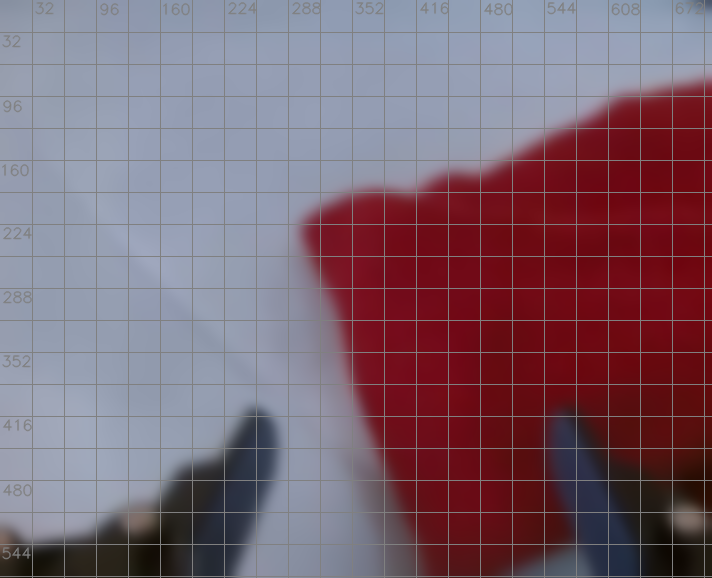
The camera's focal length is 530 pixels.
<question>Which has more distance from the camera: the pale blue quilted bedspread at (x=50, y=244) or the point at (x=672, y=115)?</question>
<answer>point at (x=672, y=115)</answer>
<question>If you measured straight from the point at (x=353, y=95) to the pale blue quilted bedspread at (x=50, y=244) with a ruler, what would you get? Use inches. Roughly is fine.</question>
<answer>6</answer>
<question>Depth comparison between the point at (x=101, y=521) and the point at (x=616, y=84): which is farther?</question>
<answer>point at (x=616, y=84)</answer>
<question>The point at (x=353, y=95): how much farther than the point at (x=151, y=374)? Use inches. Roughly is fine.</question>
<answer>4</answer>
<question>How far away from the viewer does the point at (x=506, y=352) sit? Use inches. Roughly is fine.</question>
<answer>6</answer>
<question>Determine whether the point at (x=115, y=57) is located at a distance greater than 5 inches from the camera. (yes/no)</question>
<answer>yes</answer>
